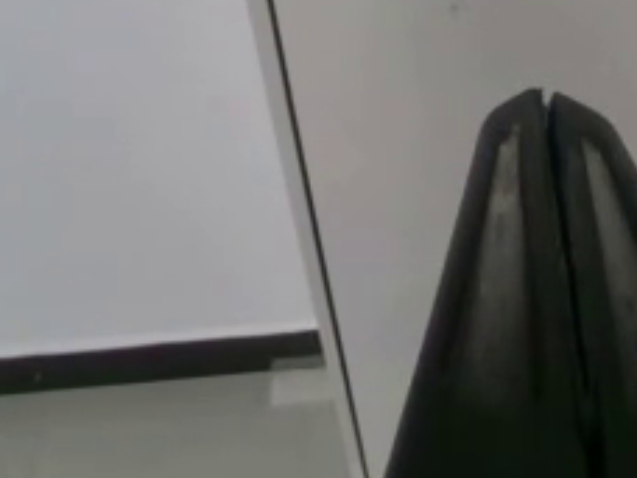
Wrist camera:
Which one is deeper in the image, the point at x=160, y=420 or the point at x=104, y=90? Format: JSON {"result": "point at x=160, y=420"}
how far away is the point at x=171, y=325 from the camera in this shot
I need it in centimetres. Round it. Format: JSON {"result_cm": 110}
Measure the straight-line distance from the point at x=62, y=448 to the point at x=414, y=180. I need it in centimetres. Round it. Format: JSON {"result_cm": 76}
I need to know if the point at x=62, y=448 is closer than 200cm to the camera. Format: JSON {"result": true}
Checking: how far is the point at x=414, y=180 from my camera right now, in centimetres? Round it. Format: JSON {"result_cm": 51}
Does the point at x=294, y=9 or the point at x=143, y=79 sit farther from the camera? Format: JSON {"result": "point at x=143, y=79"}
